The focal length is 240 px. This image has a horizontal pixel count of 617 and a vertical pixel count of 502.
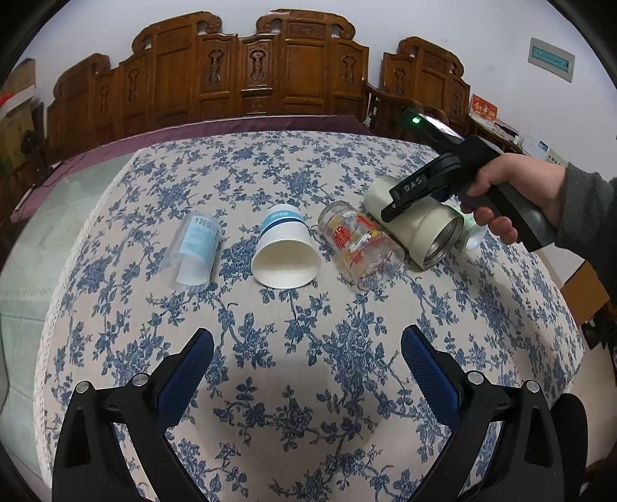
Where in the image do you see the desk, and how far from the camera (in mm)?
(309,386), 197 mm

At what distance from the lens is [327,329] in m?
0.24

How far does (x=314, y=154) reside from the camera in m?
0.50

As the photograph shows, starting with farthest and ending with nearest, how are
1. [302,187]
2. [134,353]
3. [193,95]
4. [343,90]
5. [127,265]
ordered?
[343,90] > [193,95] > [302,187] > [127,265] > [134,353]

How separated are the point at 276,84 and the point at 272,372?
50.34 inches

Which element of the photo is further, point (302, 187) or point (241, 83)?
point (241, 83)

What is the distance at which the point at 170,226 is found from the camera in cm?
31.1

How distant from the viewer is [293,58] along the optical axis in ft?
2.91

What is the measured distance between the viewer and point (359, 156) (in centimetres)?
52.2

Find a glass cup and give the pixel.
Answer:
(361,245)

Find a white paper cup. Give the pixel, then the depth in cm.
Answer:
(285, 251), 23.5 cm

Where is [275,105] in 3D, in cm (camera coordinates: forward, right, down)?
(103.1, -17.0, -81.8)

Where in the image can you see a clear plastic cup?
(195,251)

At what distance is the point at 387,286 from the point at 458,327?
0.11m

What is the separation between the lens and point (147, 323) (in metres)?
0.21

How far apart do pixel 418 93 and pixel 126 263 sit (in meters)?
1.62

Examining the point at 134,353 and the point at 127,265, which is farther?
the point at 127,265

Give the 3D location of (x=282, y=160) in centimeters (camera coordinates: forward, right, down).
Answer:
(46.4, -5.4, -21.5)

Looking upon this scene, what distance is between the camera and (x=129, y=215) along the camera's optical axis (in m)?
0.32

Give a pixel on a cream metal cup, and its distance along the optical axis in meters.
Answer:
[418,228], 0.264 meters

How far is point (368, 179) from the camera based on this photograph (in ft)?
1.47

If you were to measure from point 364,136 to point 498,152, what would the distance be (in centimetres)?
54.1
